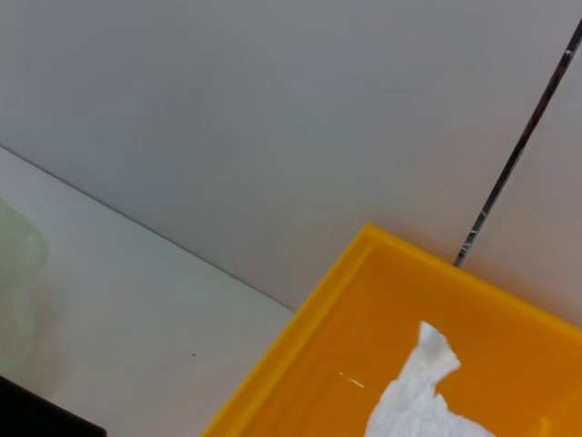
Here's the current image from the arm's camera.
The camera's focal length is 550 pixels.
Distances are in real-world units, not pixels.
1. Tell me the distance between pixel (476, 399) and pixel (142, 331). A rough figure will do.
233 mm
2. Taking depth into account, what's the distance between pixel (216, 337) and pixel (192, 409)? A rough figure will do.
51 mm
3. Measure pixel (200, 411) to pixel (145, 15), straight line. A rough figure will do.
248 mm
